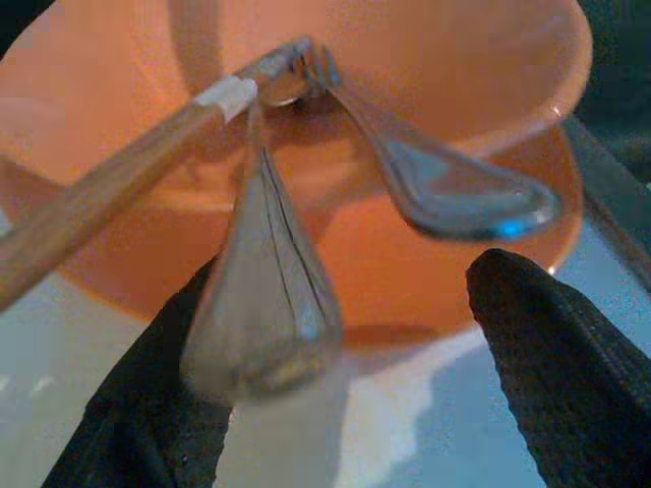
How far off is point 432,382 from whoever took this picture? (in inches) Digits only.
5.1
How far is point 538,280 to point 432,382? (in inches) Digits only.
2.4
Note to self: check how much farther point 636,255 is from the camera than point 146,361. (in inches) Digits only.
3.4
For point 69,375 and point 538,280, whose distance to the camera is larger?
point 69,375
What's the range from the camera to point 405,359? (in inches) Digits only.
5.3
how far away is point 433,413 from the camera in this shot
(in inches) Digits only.
4.9
Roughly how far is point 146,361 from point 69,375 in the actual scene? (in inches) Digits only.
4.0
Give the 3D distance separating point 636,255 and point 433,413. (in inches) Digits only.
3.9
